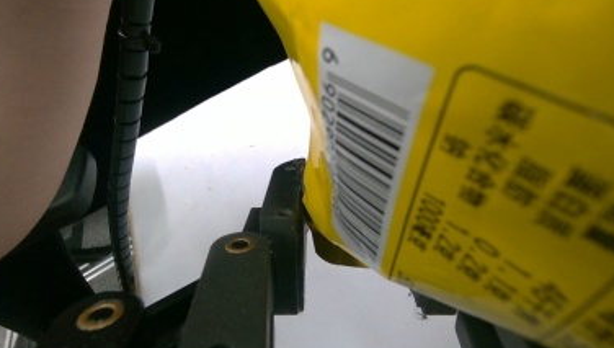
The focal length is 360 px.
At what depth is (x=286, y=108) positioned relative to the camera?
0.34 meters

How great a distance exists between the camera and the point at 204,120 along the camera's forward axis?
0.37 meters

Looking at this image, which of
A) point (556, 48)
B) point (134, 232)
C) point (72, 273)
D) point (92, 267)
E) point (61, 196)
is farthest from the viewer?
point (92, 267)

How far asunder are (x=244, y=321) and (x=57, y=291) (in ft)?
1.18

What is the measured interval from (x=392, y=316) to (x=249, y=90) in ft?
0.91

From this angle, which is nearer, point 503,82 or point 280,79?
point 503,82

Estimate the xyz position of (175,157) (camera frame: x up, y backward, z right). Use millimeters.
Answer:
(16, -347, -126)

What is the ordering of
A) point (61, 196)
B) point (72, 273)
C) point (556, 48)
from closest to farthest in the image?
point (556, 48)
point (61, 196)
point (72, 273)

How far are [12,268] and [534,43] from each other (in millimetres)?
380

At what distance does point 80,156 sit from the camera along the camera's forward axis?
0.29 metres

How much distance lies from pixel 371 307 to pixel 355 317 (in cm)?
1.1

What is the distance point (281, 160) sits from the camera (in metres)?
0.30

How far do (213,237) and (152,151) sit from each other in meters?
0.15

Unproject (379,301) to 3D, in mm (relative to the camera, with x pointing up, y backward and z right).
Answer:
(-71, -198, 41)

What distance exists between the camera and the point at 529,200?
0.04 metres

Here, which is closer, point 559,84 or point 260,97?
point 559,84

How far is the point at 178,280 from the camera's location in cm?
25.4

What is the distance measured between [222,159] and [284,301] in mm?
250

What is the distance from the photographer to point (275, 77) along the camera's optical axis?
384 mm

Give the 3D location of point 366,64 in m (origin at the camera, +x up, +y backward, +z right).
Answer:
(0.015, -0.048, 0.008)

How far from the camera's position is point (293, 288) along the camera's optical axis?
0.282 ft

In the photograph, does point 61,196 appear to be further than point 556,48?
Yes

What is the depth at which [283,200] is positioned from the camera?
92mm
